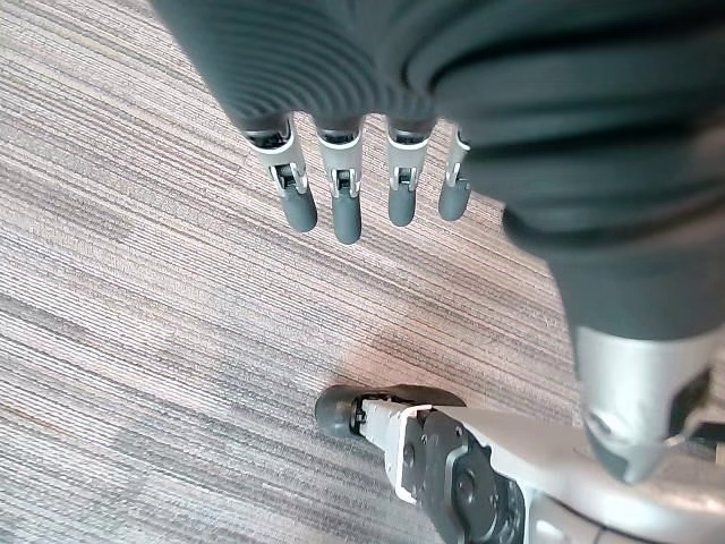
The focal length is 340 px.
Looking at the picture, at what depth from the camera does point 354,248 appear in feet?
1.555

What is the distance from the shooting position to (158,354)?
0.419 m

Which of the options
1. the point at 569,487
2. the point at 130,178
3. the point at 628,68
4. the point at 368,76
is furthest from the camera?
the point at 130,178

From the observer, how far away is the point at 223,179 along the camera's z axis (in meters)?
0.458

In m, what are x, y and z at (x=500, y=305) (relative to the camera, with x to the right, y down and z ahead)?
(0.184, 0.034, 0.490)

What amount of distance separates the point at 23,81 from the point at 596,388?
0.673 metres

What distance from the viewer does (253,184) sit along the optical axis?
0.464m

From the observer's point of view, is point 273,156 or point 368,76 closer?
point 368,76

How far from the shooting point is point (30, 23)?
0.442 meters

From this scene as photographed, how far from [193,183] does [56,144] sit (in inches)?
6.69

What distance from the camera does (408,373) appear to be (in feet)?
1.486

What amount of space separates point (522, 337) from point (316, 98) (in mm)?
484

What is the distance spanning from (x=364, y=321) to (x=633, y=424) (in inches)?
15.75

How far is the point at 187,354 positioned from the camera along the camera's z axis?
1.392 feet

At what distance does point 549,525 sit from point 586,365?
9.0cm

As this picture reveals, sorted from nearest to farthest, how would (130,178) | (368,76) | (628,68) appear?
(628,68) → (368,76) → (130,178)

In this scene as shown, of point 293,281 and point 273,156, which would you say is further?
point 293,281

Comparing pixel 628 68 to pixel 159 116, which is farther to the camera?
pixel 159 116

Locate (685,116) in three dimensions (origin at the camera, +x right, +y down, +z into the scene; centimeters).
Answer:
(3.6, -1.9, 3.9)

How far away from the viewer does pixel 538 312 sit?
0.498m

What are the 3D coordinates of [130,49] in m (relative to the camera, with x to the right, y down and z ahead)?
(-0.329, -0.316, 0.463)

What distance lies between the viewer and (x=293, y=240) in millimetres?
463

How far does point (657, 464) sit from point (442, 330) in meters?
0.403
